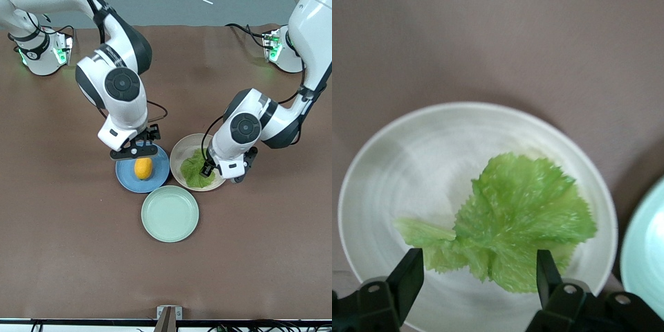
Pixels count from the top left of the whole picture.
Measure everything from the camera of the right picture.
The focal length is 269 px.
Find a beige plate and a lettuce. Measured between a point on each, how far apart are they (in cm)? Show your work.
Beige plate: at (404, 173), depth ≈ 22.0 cm
Lettuce: at (514, 217), depth ≈ 18.8 cm
Offset in the image plane ≈ 9.4 cm
Depth offset = 22.0 - 18.8 = 3.2 cm
Straight-line distance = √(offset in the image plane² + depth offset²) = √(9.4² + 3.2²) = 9.9 cm
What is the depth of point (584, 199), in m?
0.20
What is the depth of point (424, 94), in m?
0.21
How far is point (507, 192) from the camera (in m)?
0.19
